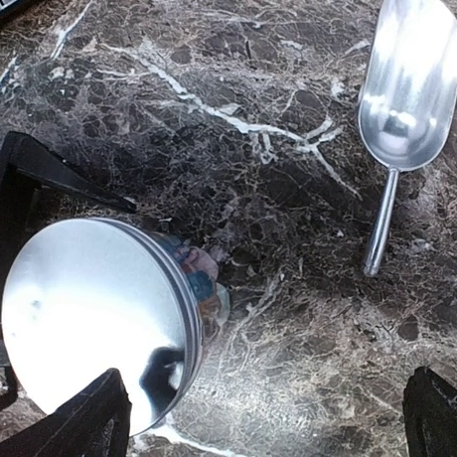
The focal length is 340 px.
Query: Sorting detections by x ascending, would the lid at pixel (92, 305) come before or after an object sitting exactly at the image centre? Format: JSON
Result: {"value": "before"}
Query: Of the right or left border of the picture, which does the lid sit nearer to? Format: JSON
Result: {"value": "left"}
